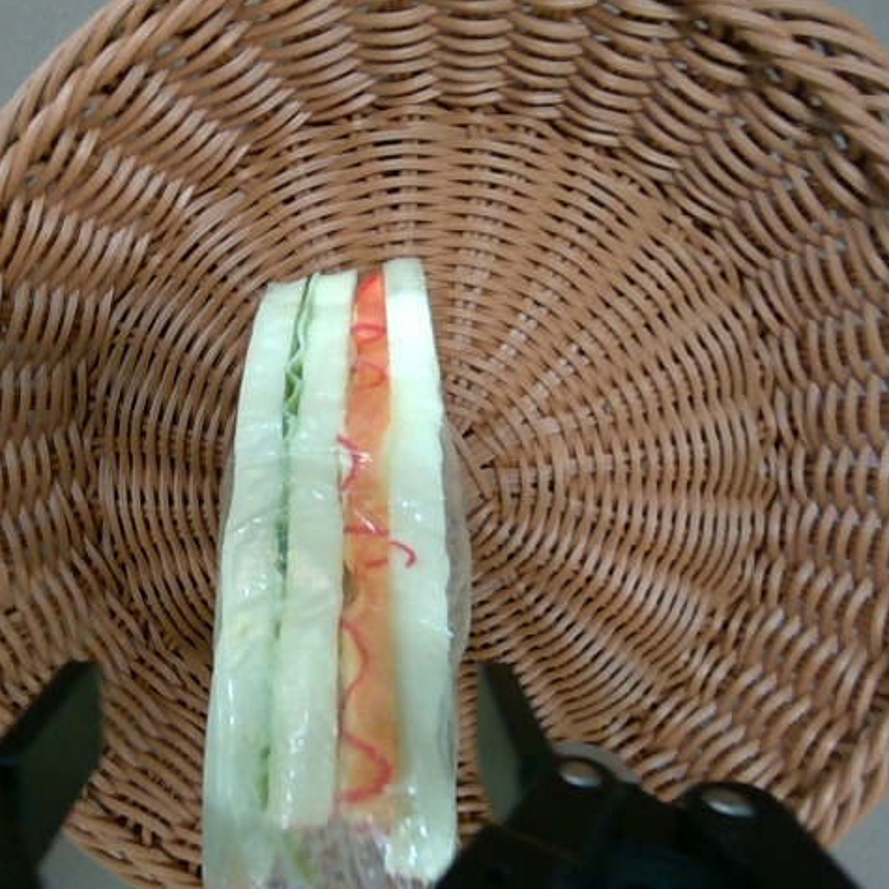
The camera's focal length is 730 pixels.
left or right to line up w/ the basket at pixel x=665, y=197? right
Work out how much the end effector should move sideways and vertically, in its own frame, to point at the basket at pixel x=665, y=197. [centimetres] The gripper should go 10.6 cm to the right and 11.7 cm up.
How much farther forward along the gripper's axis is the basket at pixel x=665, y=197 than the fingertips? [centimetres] Something like 6.9 cm.
